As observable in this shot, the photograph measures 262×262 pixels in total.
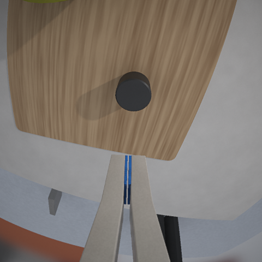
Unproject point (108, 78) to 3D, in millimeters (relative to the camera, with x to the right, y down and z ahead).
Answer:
(-27, -62, 196)

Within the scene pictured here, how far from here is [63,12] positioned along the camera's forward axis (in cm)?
15.0

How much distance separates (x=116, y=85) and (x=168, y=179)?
196 mm

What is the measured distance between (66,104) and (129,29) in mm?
125

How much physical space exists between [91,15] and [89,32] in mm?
19

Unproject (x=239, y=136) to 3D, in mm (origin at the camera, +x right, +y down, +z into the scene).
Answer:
(173, 9, 239)

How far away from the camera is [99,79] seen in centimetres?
19.7

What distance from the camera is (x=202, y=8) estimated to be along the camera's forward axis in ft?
0.47

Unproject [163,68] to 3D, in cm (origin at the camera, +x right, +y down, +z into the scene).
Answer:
(3.6, -7.1, 18.6)

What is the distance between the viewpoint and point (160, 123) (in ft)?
0.75

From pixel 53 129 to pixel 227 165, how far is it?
11.89 inches

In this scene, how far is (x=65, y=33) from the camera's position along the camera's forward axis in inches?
6.47

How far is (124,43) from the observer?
6.75 inches

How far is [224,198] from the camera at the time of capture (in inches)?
13.51

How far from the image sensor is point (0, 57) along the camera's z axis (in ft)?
0.59

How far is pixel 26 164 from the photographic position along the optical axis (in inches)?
11.88

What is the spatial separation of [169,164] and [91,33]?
0.23 m

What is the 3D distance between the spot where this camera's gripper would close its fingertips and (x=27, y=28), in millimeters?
199
